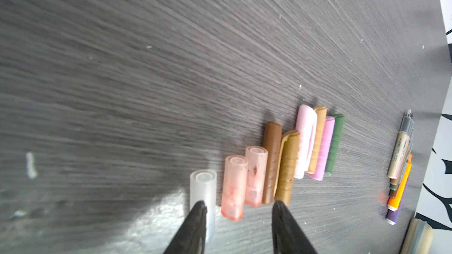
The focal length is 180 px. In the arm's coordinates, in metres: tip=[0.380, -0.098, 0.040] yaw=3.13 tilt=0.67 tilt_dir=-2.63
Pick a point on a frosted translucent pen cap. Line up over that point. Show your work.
Frosted translucent pen cap: pixel (203, 178)
Where the gripper would land: (219, 195)
Offset right in the picture ≈ -0.009 m
Offset up in the picture ≈ 0.013 m
Picture right, in the arm's axes = (cos(yaw), sin(yaw)) = (cos(3.13), sin(3.13)) = (-1.000, 0.012)
Picture up, in the arm's axes = (-sin(yaw), cos(yaw)) = (-0.012, -1.000)
Move = offset right × picture right + offset up × picture up = -0.009 × (-1.000, 0.012) + 0.013 × (-0.012, -1.000) = (0.009, -0.013) m
Target = tip + move = (0.380, -0.098) + (0.009, -0.013) = (0.389, -0.111) m
Length of the move = √(0.009² + (-0.013)²) = 0.016 m
Already lined up (within 0.02 m)? 0.016 < 0.02, so yes
